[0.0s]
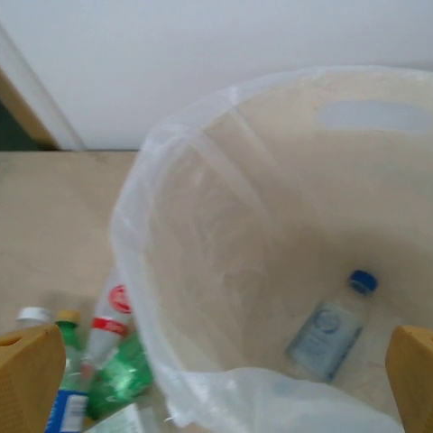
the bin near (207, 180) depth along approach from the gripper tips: 19.4 cm
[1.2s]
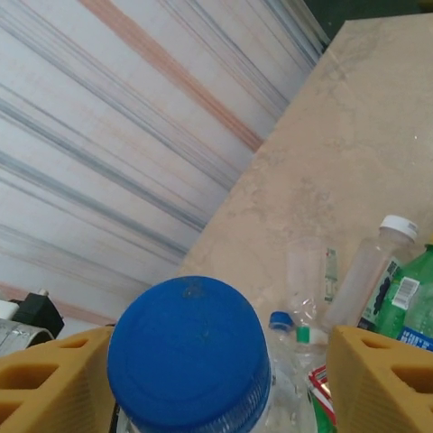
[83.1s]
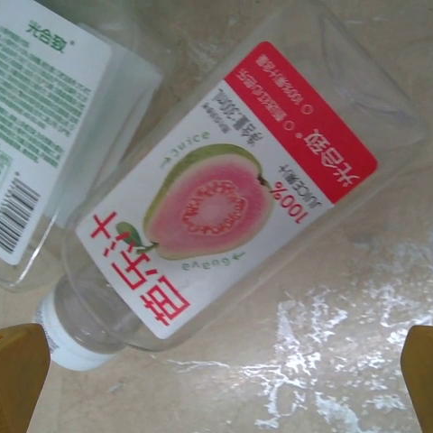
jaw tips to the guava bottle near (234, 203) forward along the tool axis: 3.1 cm
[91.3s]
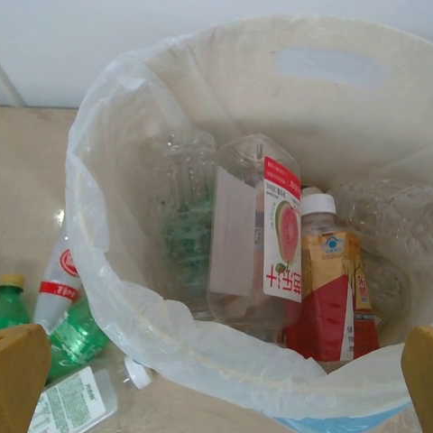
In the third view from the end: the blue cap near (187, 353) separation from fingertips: 2.0 cm
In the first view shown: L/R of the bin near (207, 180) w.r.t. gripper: left
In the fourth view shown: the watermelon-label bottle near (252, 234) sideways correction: 1.8 cm right
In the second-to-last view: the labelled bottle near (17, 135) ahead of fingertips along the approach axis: 6.3 cm
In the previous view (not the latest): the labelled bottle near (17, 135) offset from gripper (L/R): 7.9 cm left
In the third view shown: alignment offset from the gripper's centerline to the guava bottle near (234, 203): 0.2 cm right and 2.6 cm up
